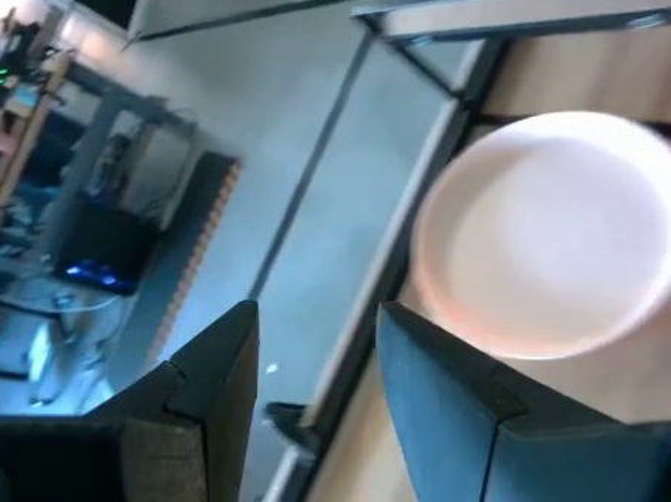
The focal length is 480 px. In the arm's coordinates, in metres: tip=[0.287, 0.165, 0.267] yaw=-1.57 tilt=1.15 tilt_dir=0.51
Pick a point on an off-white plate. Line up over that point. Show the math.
Off-white plate: pixel (559, 222)
Where the gripper would land: (663, 454)
Error right in the image: about -0.006 m
Error up in the image: about 0.158 m
Image right, in the arm's axes = (cos(yaw), sin(yaw)) = (cos(-1.57), sin(-1.57)) = (0.001, -1.000)
Image up, in the arm's axes = (-sin(yaw), cos(yaw)) = (1.000, 0.001)
Move = error right * image right + error up * image up = -0.006 * (0.001, -1.000) + 0.158 * (1.000, 0.001) = (0.158, 0.006) m
New position = tip + move = (0.287, 0.165) + (0.158, 0.006) = (0.445, 0.171) m
Distance to move = sqrt(0.158^2 + 0.006^2) = 0.158 m
Lined up to begin with (within 0.02 m)? 0.158 >= 0.02, so no
